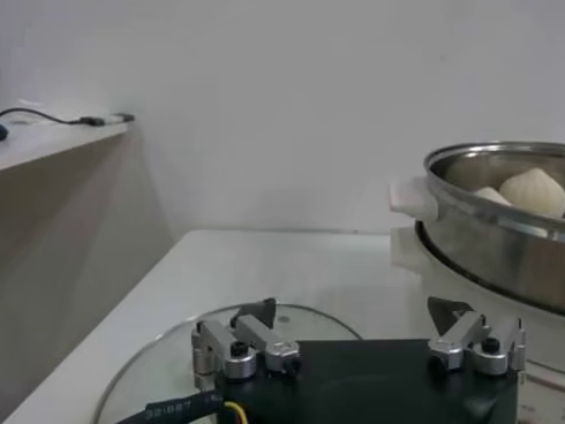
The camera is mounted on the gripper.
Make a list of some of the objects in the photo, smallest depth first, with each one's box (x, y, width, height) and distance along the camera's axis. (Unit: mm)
- white steamed bun: [474, 187, 37, 18], 384 mm
- glass lid: [92, 304, 269, 120], 411 mm

